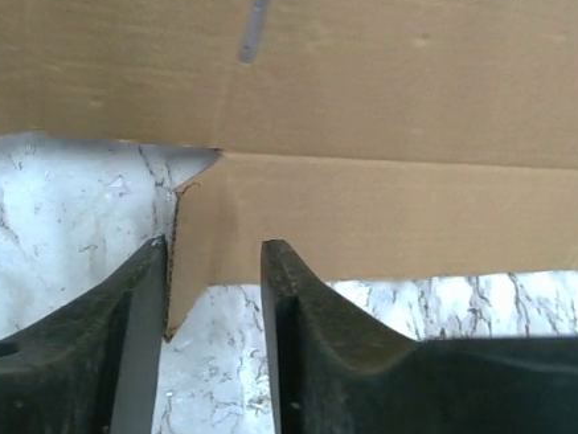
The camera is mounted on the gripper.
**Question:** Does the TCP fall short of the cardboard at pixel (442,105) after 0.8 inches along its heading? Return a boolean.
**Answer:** True

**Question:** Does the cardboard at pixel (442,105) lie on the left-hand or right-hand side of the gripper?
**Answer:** Right.

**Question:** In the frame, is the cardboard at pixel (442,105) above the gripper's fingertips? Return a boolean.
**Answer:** True.

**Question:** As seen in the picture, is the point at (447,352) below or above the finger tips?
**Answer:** Below.

